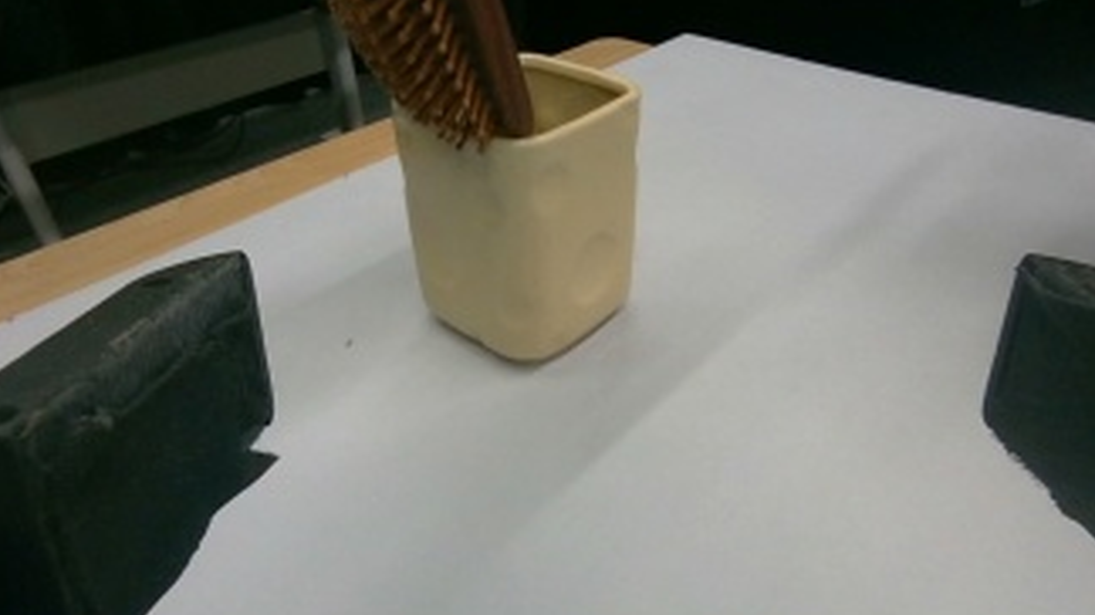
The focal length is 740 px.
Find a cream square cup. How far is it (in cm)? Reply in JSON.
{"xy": [518, 204], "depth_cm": 27.4}
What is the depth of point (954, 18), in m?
0.860
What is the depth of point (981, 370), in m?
0.325
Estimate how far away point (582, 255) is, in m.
0.308
